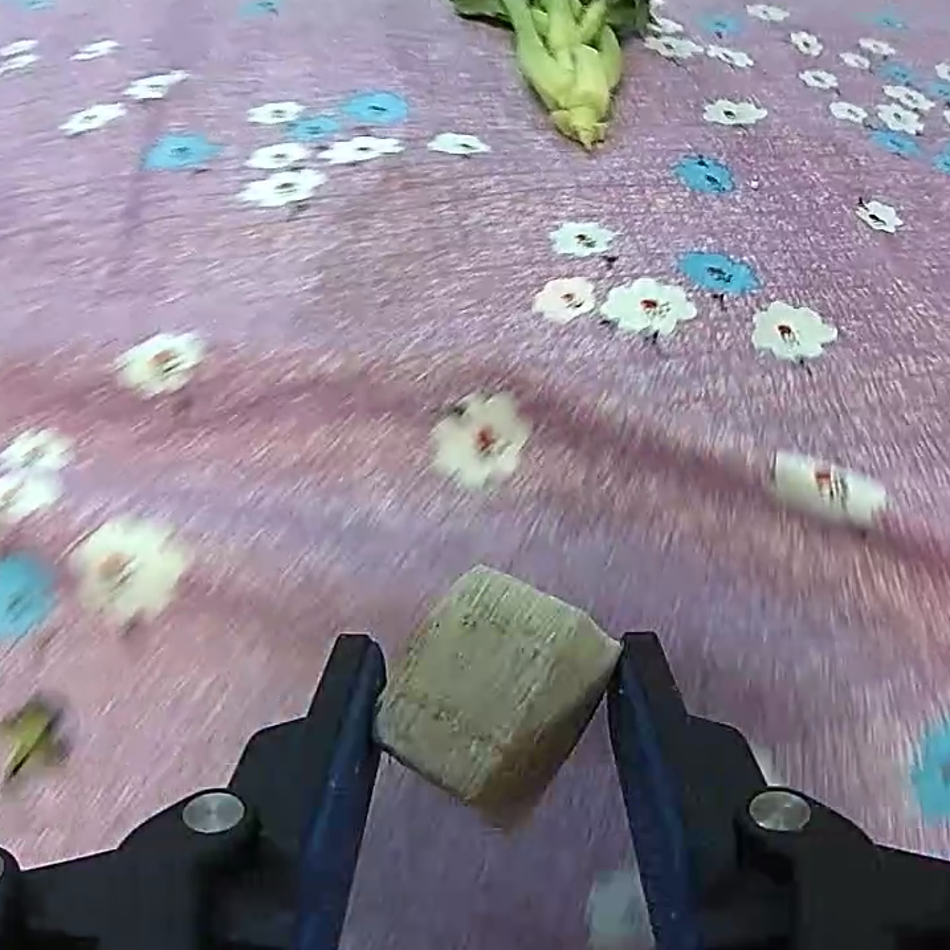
If the two objects were actually the same size, which would look bigger in the image, the greens or the tan block seen at x=490, y=713?
Answer: the tan block
Which of the tan block seen at x=490, y=713 or the greens could the wrist camera touch with a shorter straight move?
Answer: the tan block
